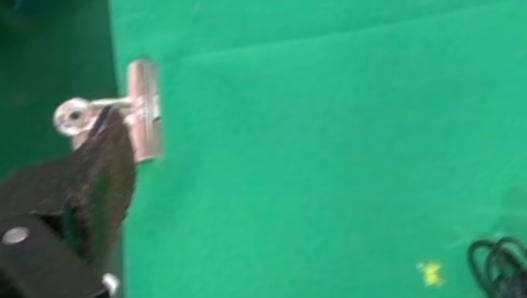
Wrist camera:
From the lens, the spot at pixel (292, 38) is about 46.1 centimeters away.
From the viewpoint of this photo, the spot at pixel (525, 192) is 39.9 centimeters away.
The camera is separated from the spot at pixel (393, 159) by 41.6 centimeters.
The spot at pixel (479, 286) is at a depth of 37.8 centimeters.
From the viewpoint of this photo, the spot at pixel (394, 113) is 43.0 centimeters away.
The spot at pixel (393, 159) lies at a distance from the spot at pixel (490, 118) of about 7.1 centimeters.
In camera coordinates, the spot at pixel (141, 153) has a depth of 42.4 centimeters.
